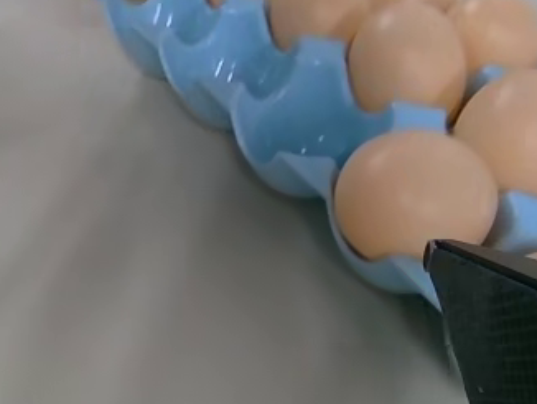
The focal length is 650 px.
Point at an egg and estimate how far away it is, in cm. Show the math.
Pixel: (410, 188)
Edge pixels: (335, 197), (496, 191)
Apparent size = √((496 − 335)² + (197 − 191)²) = 161 px
Real size ≈ 4.3 cm
Depth = focal length × real size / apparent size = 650 × 4.3 / 161 = 17.4 cm
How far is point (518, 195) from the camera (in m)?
0.187
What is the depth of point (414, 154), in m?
0.174
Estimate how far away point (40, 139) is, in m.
0.254
